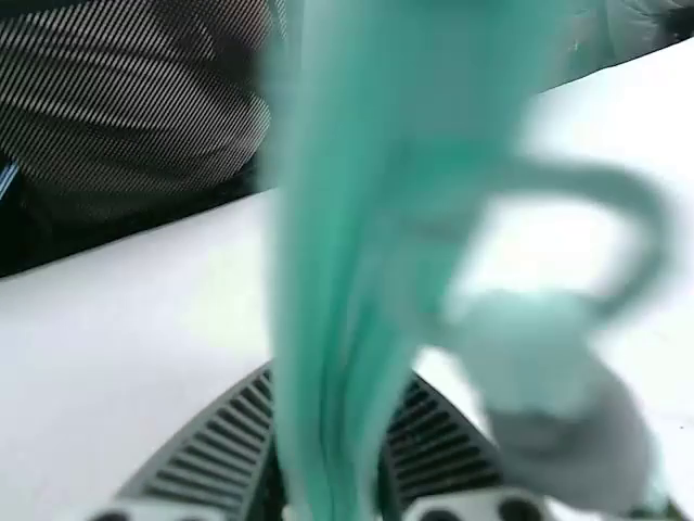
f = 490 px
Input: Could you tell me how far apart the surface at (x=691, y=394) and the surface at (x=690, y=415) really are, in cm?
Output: 1.1 cm
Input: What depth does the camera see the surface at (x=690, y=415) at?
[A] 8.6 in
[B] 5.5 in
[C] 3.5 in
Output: A
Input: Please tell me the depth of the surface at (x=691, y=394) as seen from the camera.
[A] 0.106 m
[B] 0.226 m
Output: B
